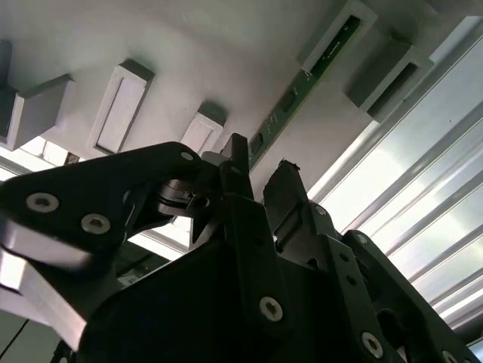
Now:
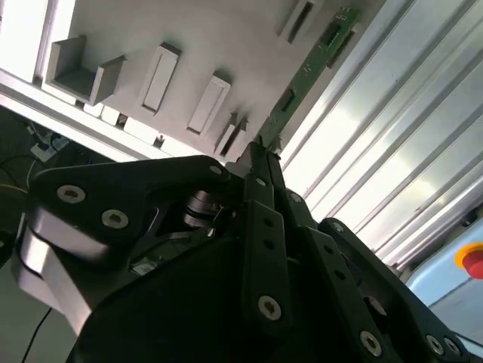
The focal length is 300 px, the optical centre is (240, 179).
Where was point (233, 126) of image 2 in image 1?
hidden
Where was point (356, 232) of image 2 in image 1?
hidden
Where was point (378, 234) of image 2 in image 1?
hidden
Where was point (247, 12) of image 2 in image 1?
[251, 22]
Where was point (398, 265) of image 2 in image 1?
hidden
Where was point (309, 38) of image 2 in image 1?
[341, 64]
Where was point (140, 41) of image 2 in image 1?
[92, 56]
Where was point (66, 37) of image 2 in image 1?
out of view
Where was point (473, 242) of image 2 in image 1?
out of view
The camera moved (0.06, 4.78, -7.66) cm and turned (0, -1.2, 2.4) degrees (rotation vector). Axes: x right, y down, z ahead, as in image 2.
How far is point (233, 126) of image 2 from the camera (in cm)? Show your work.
Same point in image 1: hidden, so can't triangulate
Depth by eye ≈ 25.2 cm
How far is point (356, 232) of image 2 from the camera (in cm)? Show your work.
Same point in image 1: hidden, so can't triangulate
Depth by eye ≈ 34.6 cm
